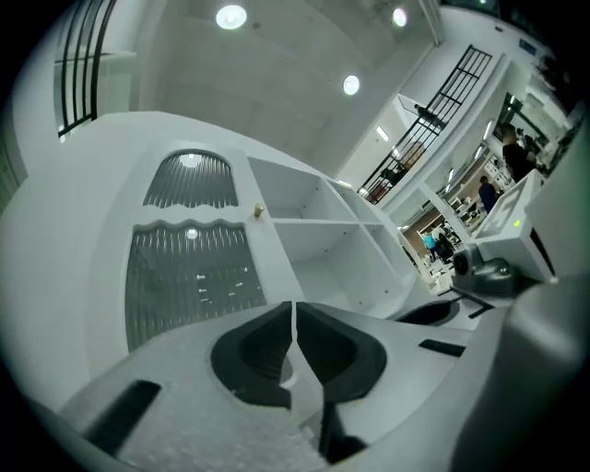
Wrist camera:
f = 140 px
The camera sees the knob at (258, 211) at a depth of 25.9 cm.
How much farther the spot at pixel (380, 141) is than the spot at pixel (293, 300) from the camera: 388.3 cm.
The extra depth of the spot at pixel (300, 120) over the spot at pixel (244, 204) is 307.0 cm.
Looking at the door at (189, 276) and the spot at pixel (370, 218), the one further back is the spot at pixel (370, 218).
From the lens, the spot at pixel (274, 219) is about 30.6 cm away.
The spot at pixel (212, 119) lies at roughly 254.0 cm from the camera.
